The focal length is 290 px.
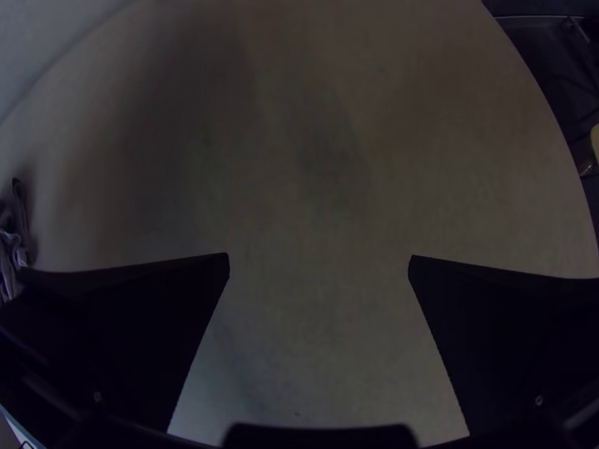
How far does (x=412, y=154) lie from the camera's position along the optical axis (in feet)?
0.590

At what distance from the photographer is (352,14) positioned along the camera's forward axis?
19.2cm

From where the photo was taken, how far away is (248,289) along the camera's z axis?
0.191 m

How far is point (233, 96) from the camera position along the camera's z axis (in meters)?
0.202

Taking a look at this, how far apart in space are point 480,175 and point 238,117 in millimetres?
183

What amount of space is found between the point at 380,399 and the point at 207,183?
0.202 metres

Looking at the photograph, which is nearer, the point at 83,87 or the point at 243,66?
the point at 243,66

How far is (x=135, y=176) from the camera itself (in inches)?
8.27

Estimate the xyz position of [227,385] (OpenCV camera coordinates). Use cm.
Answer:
(-5.6, 12.4, 18.9)

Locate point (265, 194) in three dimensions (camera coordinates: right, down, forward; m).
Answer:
(-0.023, -0.020, 0.193)

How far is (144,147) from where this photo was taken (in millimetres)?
211

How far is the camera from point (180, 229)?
201mm

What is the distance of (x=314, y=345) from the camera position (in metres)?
0.183

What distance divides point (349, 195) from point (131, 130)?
0.646 ft

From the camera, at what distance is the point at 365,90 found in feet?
0.613

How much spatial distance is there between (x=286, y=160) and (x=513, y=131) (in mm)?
178

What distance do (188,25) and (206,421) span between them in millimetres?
362

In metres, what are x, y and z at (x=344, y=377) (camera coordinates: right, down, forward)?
(0.029, 0.108, 0.179)

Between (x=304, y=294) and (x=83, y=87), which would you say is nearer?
(x=304, y=294)

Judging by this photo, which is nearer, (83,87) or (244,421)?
(244,421)

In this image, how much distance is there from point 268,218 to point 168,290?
0.403 feet
